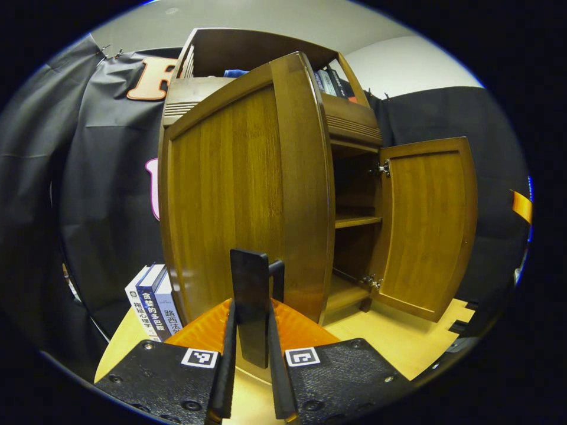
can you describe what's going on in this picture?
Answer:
a gripper is right up against a brown wooden cabinet, seen through a round fisheye view. one cabinet door is swung wide open on the right, showing shelves inside, and there are books on top and some more standing at the lower left. black cloth hangs behind it all, with a couple of letter shapes on the left.
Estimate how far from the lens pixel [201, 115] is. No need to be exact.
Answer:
19 cm
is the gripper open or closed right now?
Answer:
it looks mostly closed, with its fingers brought in close together.
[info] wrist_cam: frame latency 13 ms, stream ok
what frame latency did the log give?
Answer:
13 ms
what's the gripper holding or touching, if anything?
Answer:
looks like a dark upright handle
